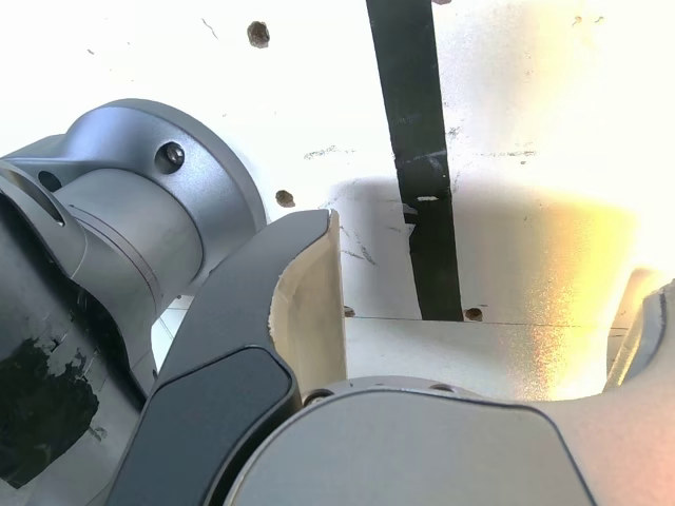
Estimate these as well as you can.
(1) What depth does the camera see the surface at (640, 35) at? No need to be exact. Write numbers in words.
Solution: Twelve centimetres.
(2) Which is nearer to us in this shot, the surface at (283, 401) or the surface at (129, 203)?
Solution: The surface at (283, 401).
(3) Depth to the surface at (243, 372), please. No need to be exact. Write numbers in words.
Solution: Seven centimetres.
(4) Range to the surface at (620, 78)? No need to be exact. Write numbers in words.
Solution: Twelve centimetres.
